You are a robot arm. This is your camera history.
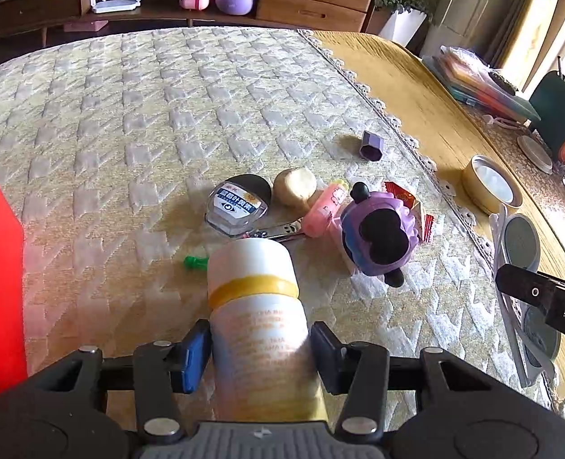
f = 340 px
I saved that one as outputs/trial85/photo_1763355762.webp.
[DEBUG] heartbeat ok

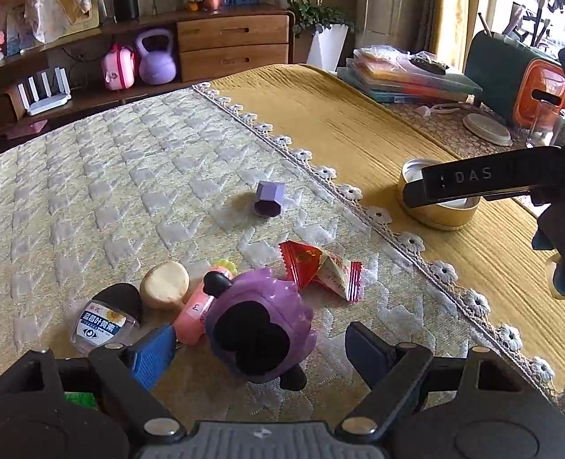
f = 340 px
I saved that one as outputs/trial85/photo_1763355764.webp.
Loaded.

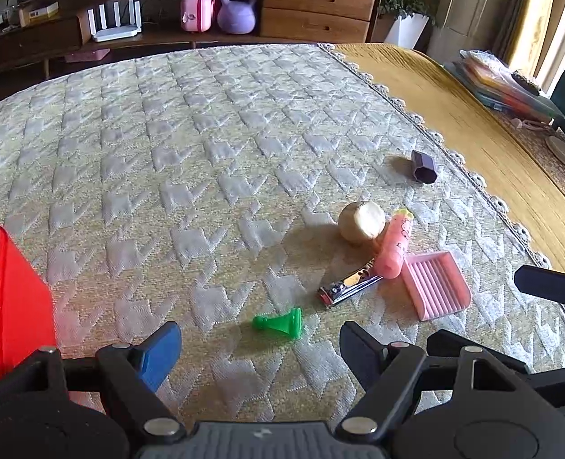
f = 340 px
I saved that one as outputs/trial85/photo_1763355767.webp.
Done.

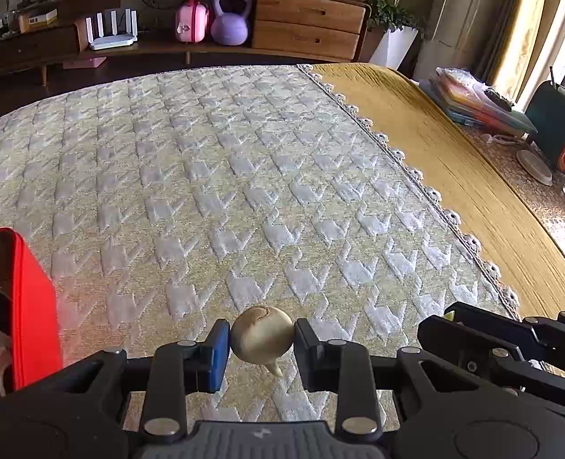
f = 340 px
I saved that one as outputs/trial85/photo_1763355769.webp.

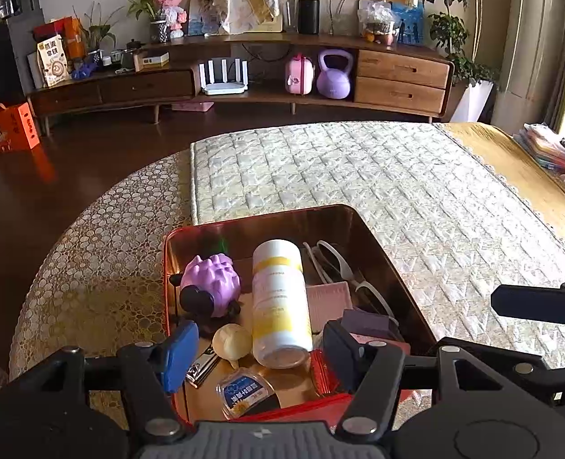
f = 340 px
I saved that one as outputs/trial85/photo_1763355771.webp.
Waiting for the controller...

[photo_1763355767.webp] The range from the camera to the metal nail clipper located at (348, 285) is 0.192m.
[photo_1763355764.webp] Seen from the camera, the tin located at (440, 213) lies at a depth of 0.250m.
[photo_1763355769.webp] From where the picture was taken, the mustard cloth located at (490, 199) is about 0.370m away.
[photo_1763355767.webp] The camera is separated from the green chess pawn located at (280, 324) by 0.171m.
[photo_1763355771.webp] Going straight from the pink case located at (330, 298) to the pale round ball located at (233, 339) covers 0.092m.
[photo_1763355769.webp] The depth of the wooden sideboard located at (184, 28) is 1.307m.
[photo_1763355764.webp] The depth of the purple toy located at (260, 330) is 0.133m.
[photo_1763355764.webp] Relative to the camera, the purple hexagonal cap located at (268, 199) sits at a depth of 0.251m.
